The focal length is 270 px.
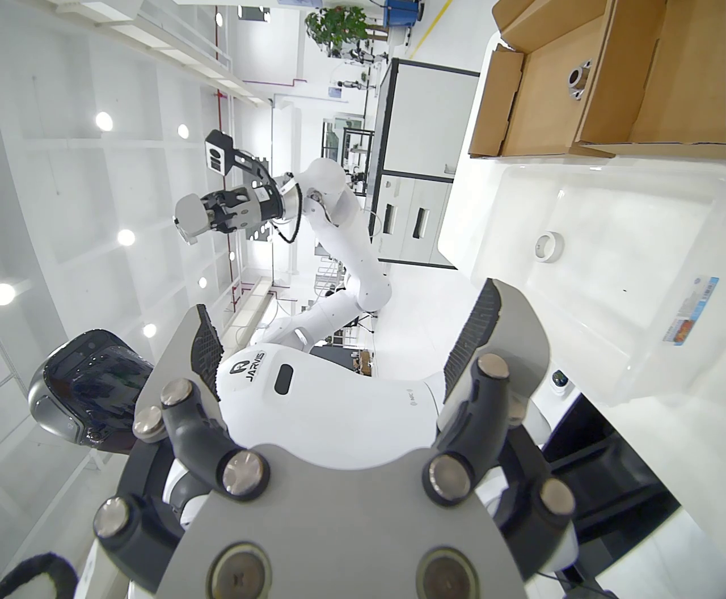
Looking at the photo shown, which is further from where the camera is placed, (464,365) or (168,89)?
(168,89)

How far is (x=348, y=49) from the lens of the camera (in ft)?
15.031

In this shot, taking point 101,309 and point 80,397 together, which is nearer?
point 80,397

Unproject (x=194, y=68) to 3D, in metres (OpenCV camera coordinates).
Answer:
(-2.643, -3.897, 4.566)

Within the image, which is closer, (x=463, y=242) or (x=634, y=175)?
(x=634, y=175)

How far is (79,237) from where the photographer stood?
10.597 ft

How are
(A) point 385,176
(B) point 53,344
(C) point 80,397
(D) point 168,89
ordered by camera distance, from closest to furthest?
(C) point 80,397
(A) point 385,176
(B) point 53,344
(D) point 168,89

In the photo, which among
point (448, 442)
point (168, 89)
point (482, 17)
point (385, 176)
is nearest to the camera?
point (448, 442)

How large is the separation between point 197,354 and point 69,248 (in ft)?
14.612

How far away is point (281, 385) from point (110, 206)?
4.603 metres

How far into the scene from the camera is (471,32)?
2074 millimetres

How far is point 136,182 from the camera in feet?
13.040

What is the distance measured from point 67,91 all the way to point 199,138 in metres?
2.469

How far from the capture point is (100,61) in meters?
3.141

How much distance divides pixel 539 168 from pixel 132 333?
522.2cm

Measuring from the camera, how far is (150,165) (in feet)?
13.660

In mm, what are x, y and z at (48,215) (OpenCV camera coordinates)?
(-3276, -840, 2856)

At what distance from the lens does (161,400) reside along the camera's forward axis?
0.072 m

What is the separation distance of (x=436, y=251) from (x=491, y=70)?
713 millimetres

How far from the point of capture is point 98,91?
3.210 m

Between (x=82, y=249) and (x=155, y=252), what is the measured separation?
118.7 centimetres

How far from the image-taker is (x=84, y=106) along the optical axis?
3075 millimetres

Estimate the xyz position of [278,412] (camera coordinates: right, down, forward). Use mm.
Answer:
(-100, 175, 395)
